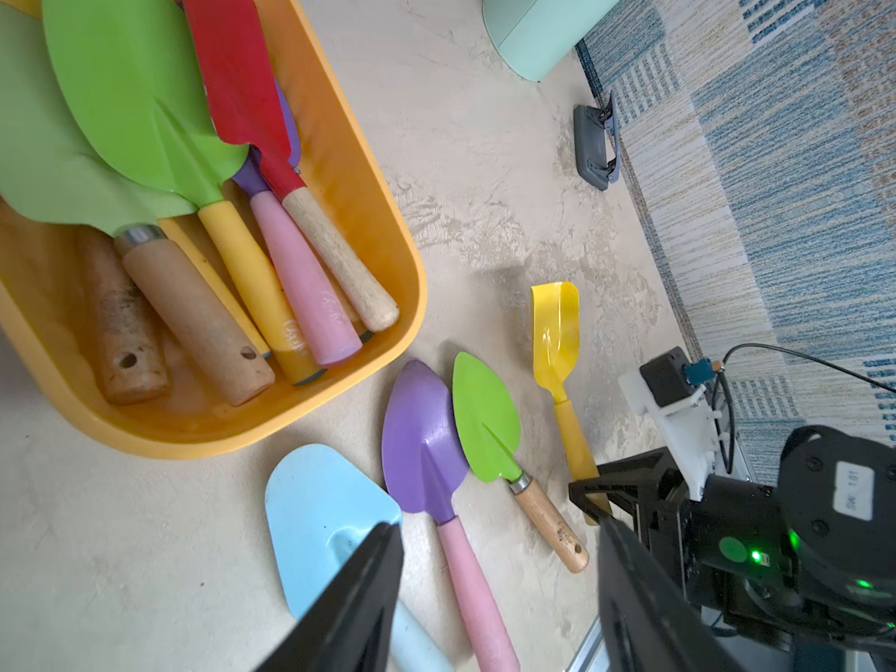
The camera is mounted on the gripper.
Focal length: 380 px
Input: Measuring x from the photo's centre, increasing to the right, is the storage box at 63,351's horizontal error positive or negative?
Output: Negative.
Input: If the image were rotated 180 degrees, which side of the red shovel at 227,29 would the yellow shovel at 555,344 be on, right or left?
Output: Left.
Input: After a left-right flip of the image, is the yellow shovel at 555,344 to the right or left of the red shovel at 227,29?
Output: Left.
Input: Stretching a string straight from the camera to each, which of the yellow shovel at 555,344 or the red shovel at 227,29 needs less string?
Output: The red shovel.
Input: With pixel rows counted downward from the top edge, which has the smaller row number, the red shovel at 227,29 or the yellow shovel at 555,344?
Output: The red shovel.
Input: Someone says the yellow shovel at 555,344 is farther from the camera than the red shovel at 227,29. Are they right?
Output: Yes.
